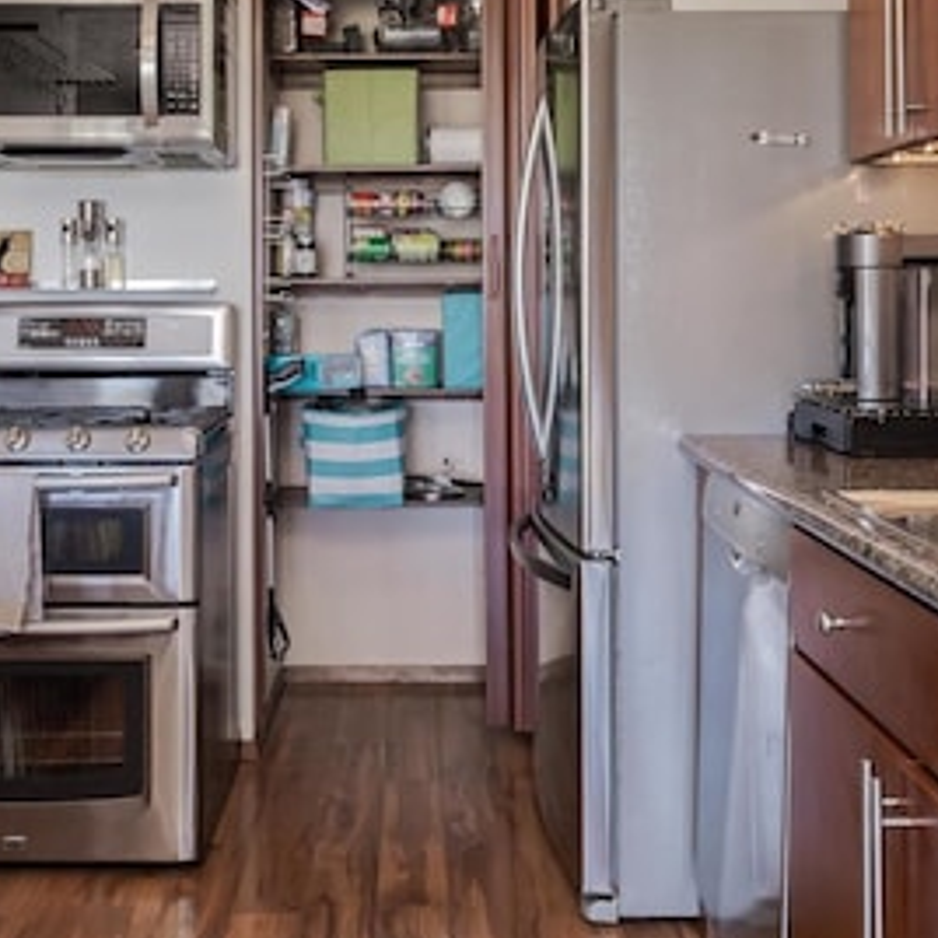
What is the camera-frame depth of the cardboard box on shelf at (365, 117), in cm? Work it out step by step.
Edges: (371, 68), (371, 167)
True size across the line of sight ≈ 27.1 cm
Apparent size = 167 - 68 = 99 px
Focal length ≈ 1260 px
Distance from the camera = focal length · true size / apparent size = 1260 · 27.1 / 99 = 344.9 cm
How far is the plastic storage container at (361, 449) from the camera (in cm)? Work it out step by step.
Edges: (303, 455), (406, 455)
True size across the line of sight ≈ 27.7 cm
Apparent size = 406 - 303 = 103 px
Distance from the camera = focal length · true size / apparent size = 1260 · 27.7 / 103 = 338.9 cm
